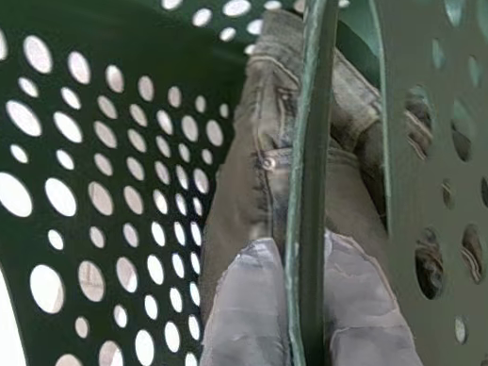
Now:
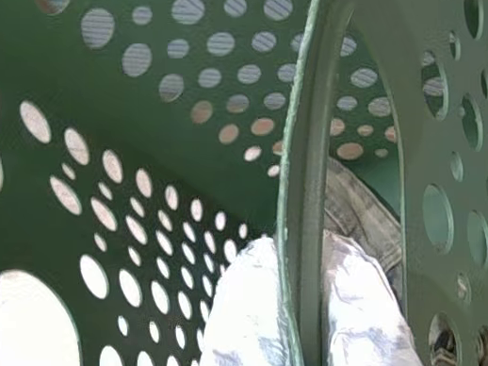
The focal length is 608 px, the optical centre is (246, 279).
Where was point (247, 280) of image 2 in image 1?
moved
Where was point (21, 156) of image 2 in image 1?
moved
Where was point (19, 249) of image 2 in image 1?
moved
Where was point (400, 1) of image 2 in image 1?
out of view
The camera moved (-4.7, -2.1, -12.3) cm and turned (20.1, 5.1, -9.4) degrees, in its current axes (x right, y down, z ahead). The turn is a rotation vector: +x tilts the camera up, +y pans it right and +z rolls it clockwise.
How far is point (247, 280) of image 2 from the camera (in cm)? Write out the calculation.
Same point in image 1: it moved, so can't triangulate
Depth ≈ 11.2 cm
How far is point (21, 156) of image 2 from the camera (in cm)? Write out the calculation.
Same point in image 1: it moved, so can't triangulate
Depth ≈ 21.7 cm
